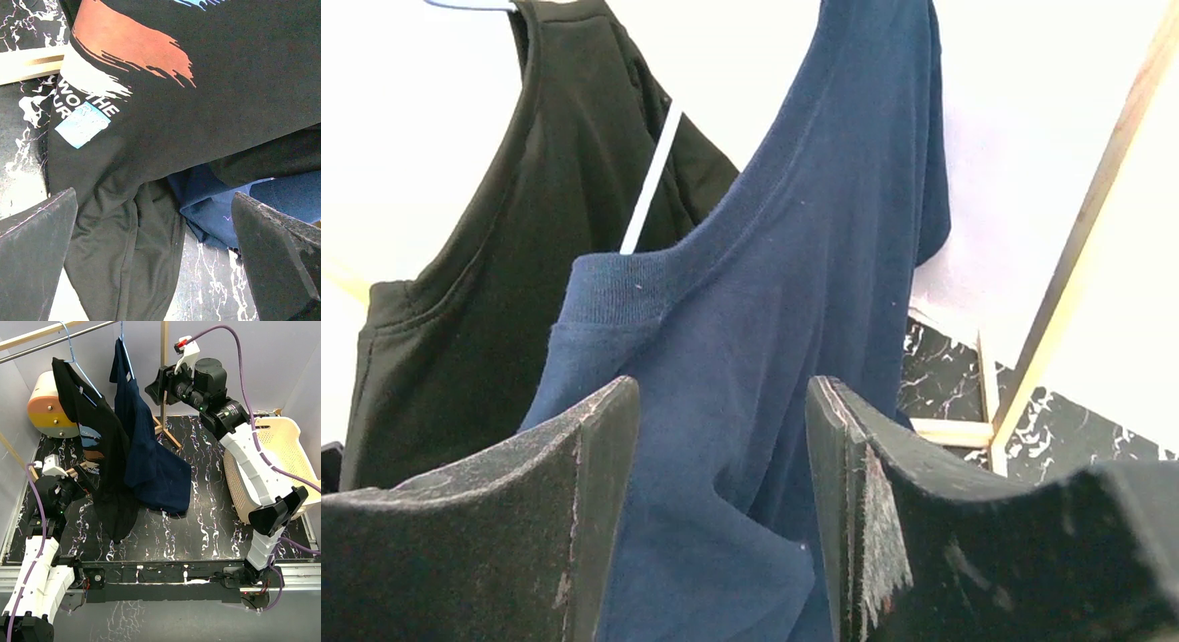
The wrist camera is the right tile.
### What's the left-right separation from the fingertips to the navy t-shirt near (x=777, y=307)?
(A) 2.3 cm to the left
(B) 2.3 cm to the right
B

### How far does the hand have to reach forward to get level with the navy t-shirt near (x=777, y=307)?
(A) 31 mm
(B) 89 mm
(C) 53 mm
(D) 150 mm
B

